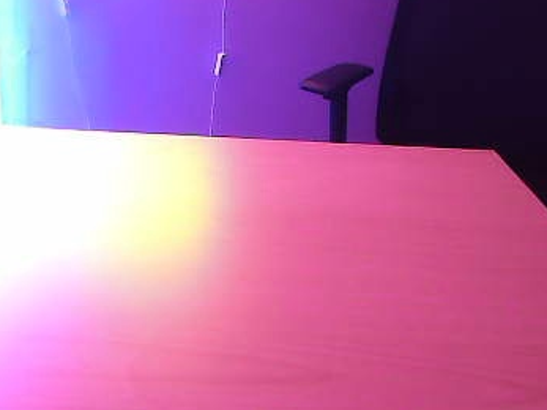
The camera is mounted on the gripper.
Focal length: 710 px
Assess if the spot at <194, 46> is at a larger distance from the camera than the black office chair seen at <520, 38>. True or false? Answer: True
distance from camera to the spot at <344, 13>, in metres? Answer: Somewhere near 1.91 metres.
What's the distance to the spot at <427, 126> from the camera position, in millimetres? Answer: Estimated at 1769 millimetres.
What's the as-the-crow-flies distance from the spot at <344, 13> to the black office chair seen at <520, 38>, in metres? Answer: Looks like 0.47 metres.
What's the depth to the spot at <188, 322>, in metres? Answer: Somewhere near 0.45 metres.
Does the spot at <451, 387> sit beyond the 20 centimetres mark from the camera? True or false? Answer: True
